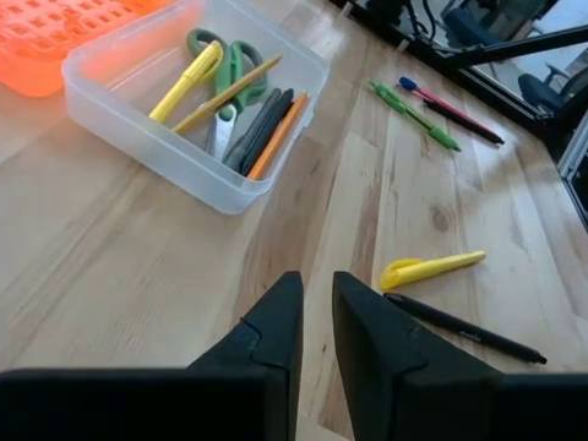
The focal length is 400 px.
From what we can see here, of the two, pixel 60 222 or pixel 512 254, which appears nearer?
pixel 60 222

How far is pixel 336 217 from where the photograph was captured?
30.1cm

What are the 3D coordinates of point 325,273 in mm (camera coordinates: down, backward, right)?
(35, -259, 20)

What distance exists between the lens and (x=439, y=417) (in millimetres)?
50

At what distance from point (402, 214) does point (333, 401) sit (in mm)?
187

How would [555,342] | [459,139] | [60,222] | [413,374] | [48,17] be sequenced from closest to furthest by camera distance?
[413,374] → [60,222] → [48,17] → [555,342] → [459,139]

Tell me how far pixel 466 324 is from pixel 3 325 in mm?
276

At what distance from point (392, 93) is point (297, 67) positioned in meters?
0.17

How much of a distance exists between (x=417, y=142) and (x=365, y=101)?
0.08 metres

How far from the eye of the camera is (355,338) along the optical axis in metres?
0.08

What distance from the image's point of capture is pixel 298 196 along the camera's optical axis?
0.970 ft

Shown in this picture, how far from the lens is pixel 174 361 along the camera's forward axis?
0.18 meters

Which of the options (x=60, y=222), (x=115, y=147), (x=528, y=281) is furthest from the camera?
(x=528, y=281)

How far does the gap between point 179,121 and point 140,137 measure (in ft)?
0.19

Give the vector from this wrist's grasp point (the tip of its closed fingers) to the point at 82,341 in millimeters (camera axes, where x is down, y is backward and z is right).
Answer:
(32, -57, -98)

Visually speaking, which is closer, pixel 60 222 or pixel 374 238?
pixel 60 222

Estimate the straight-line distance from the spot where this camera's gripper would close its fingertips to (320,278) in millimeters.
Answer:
146

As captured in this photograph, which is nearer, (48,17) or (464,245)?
(48,17)

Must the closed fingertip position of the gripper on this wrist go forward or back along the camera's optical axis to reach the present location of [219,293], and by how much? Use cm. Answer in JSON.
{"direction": "forward", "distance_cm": 10.3}

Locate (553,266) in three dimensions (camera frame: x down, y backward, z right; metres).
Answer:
(0.049, -0.421, 0.273)

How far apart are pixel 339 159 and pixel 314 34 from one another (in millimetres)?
252

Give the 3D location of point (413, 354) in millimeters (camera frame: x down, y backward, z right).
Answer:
(21, -63, 19)

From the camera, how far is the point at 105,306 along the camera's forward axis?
180 mm

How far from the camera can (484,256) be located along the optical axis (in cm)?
35.7

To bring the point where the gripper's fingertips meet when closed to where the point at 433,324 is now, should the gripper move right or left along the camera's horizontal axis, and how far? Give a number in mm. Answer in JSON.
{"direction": "right", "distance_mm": 89}

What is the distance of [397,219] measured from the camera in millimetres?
338

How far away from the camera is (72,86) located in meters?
0.21
